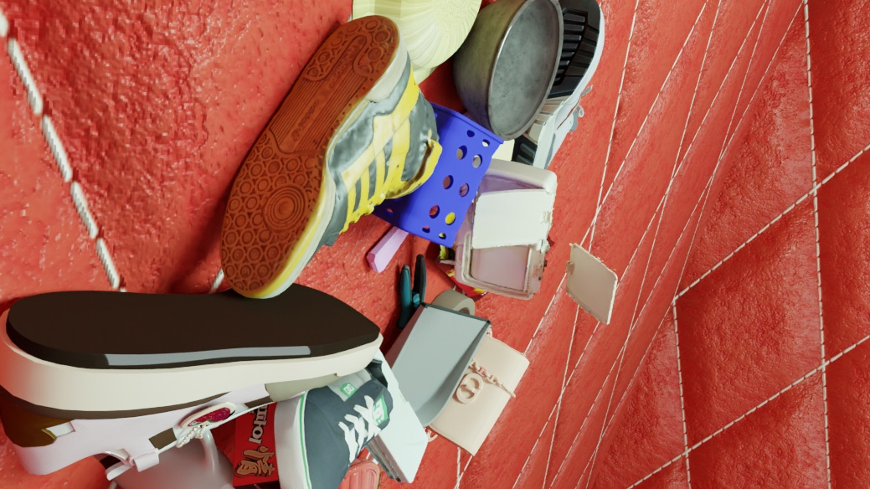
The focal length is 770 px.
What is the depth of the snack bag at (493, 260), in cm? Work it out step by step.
Opposite edges: (436, 259), (550, 247)
Real size across the line of sight ≈ 14.6 cm
Size in the image = sqrt((550 - 436)^2 + (259 - 247)^2) = 115 px
Depth = focal length * real size / size in the image = 770 * 14.6 / 115 = 97.8 cm
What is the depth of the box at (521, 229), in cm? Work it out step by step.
Opposite edges: (455, 236), (617, 279)
Real size across the line of sight ≈ 17.0 cm
Size in the image = sqrt((617 - 455)^2 + (279 - 236)^2) = 168 px
Depth = focal length * real size / size in the image = 770 * 17.0 / 168 = 77.9 cm
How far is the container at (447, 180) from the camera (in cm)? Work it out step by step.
Opposite edges: (467, 116), (408, 233)
Real size across the line of sight ≈ 12.3 cm
Size in the image = sqrt((467 - 408)^2 + (233 - 116)^2) = 131 px
Depth = focal length * real size / size in the image = 770 * 12.3 / 131 = 72.3 cm
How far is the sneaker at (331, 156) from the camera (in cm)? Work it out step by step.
Opposite edges: (220, 265), (429, 103)
Real size across the line of sight ≈ 21.3 cm
Size in the image = sqrt((429 - 220)^2 + (265 - 103)^2) = 264 px
Depth = focal length * real size / size in the image = 770 * 21.3 / 264 = 62.1 cm
